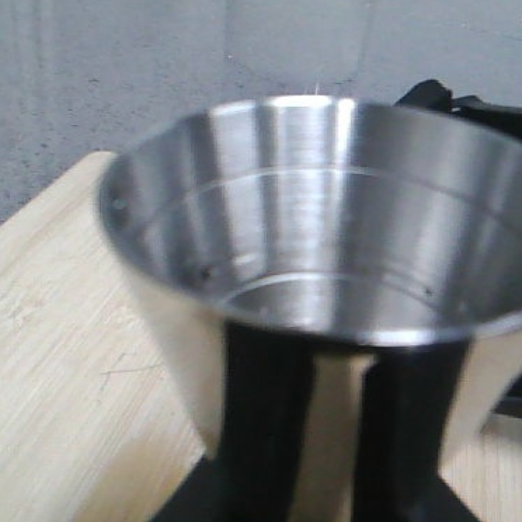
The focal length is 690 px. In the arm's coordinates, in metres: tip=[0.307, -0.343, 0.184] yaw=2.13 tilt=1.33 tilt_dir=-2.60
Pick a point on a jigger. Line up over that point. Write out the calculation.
Jigger: pixel (351, 270)
Where the gripper would land: (311, 467)
Offset right in the picture ≈ -0.001 m
Offset up in the picture ≈ -0.008 m, after correcting for the viewing angle (in raw pixels, the point is above the landing spot)
Picture right, in the arm's axes = (cos(yaw), sin(yaw)) = (cos(2.13), sin(2.13)) = (-0.531, 0.848)
Picture up, in the arm's axes = (-sin(yaw), cos(yaw)) = (-0.848, -0.531)
Move = offset right · picture right + offset up · picture up = -0.001 · (-0.531, 0.848) + (-0.008) · (-0.848, -0.531) = (0.007, 0.003) m
New position = tip + move = (0.307, -0.343) + (0.007, 0.003) = (0.314, -0.340) m
Length of the move = √(0.007² + 0.003²) = 0.008 m
Lined up already (within 0.02 m)? 0.008 < 0.02, so yes
